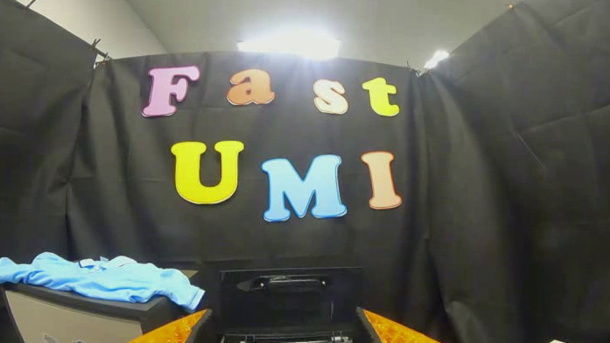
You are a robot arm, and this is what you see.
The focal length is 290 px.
1. Please determine whether the counter at [75, 320] is closer to the camera than the surface at [388, 261].
yes
2. Check whether the distance from the camera to the surface at [350, 95] exceeds 3 m.
no
3. What's the camera depth reading for the surface at [407, 178]? [metres] Digits only.
1.26
